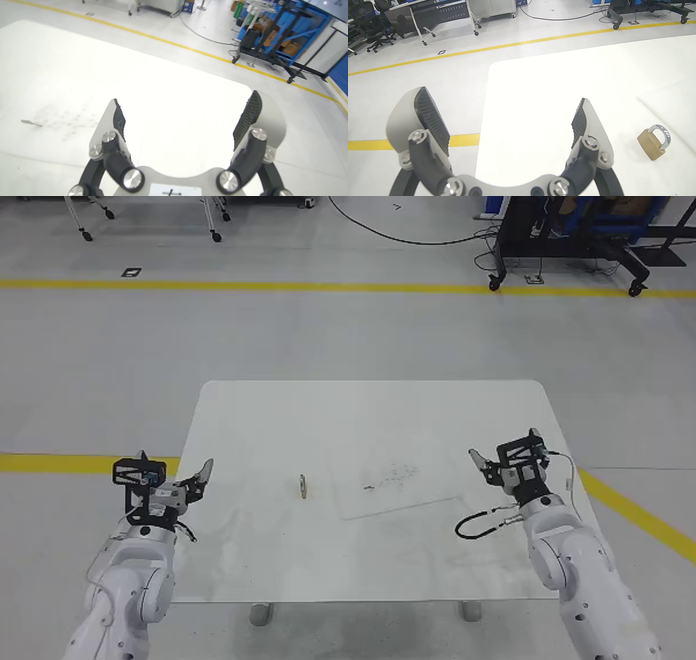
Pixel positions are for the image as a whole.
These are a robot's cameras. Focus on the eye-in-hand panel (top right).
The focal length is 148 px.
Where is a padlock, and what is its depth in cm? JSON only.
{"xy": [653, 143], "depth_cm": 23.4}
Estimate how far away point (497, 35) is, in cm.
252.9
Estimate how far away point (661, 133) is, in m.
0.26
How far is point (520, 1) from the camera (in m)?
3.54
